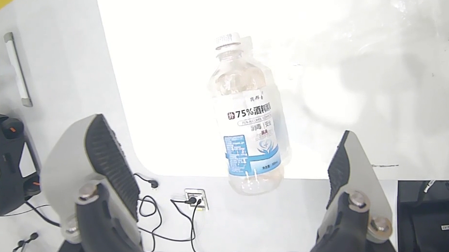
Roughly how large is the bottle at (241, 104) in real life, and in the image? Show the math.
Real size: about 17.7 cm
Opposite edges: (226, 34), (261, 193)
Apparent size = sqrt((261 - 226)^2 + (193 - 34)^2) = 163 px
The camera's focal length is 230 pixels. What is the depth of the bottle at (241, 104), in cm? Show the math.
Depth = focal length * real size / apparent size = 230 * 17.7 / 163 = 25.0 cm
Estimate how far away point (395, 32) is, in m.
0.22
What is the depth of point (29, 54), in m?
1.40
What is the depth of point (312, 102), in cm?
26.9
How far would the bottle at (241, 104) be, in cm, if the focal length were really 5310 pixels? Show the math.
Depth = focal length * real size / apparent size = 5310 * 17.7 / 163 = 576.6 cm
